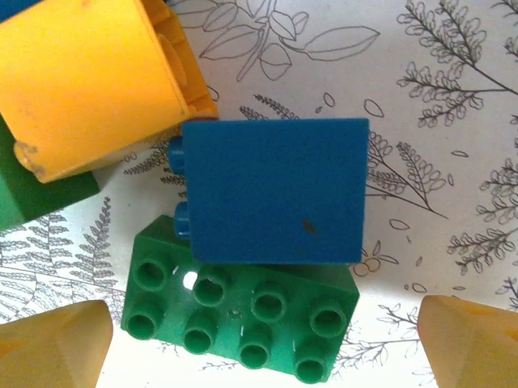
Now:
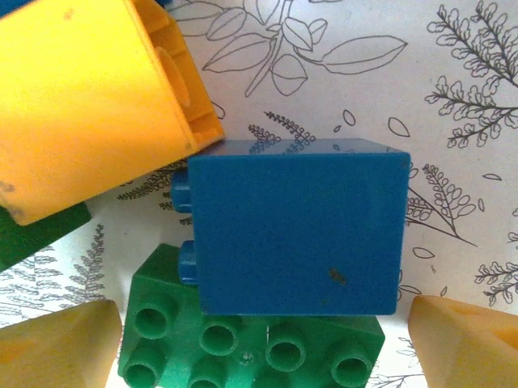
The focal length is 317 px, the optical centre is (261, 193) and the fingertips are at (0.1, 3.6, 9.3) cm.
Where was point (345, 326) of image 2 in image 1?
[322, 283]
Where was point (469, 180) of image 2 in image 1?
[438, 157]
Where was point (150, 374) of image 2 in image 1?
[150, 325]
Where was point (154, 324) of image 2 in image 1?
[153, 279]
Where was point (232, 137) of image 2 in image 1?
[225, 117]
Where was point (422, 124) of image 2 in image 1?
[395, 106]
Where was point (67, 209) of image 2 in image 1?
[80, 176]
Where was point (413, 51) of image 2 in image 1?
[385, 40]
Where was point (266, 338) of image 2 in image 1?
[252, 293]
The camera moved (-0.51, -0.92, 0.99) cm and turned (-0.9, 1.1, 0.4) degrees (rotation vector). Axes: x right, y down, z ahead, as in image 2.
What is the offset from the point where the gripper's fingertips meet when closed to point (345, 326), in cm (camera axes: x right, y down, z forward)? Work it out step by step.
Same point in image 1: (322, 283)
Lens distortion: small
Corrected for the turn = (322, 283) rotated by (0.9, -1.1, -0.4) degrees = (316, 277)
Parallax in y = 277 - 326 = -49 px
Pixels from centre = 277 - 193 = 84 px
Depth = (focal length * move down - pixels from centre * move ahead) / parallax = (317 * (-0.92) - 84 * 0.99) / (-49) = (-291.64 - 83.16) / (-49) = -374.8 / (-49) = 7.6 cm
Right of the camera = (x - centre x) * depth / focal length = (345 - 261) * 7.6 / 317 = 2.0 cm
Down from the camera = (y - centre y) * depth / focal length = (326 - 193) * 7.6 / 317 = 3.2 cm
Offset = (right, down, depth) - fingertips = (2.0, 3.2, 7.6) - (0.1, 3.6, 9.3) = (1.9, -0.4, -1.7) cm
Would the fingertips close on that exact spot? yes
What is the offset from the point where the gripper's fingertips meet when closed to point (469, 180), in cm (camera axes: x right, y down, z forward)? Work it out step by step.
Same point in image 1: (438, 157)
Lens distortion: small
Corrected for the turn = (438, 157) rotated by (0.9, -1.1, -0.4) degrees = (430, 151)
Parallax in x = 430 - 469 = -39 px
Pixels from centre = 430 - 261 = 169 px
Depth = (focal length * move right - pixels from centre * move ahead) / parallax = (317 * (-0.51) - 169 * 0.99) / (-39) = (-161.67 - 167.31) / (-39) = -328.98 / (-39) = 8.4 cm
Right of the camera = (x - centre x) * depth / focal length = (469 - 261) * 8.4 / 317 = 5.5 cm
Down from the camera = (y - centre y) * depth / focal length = (180 - 193) * 8.4 / 317 = -0.3 cm
Offset = (right, down, depth) - fingertips = (5.5, -0.3, 8.4) - (0.1, 3.6, 9.3) = (5.4, -3.9, -0.9) cm
Would the fingertips close on that exact spot? no
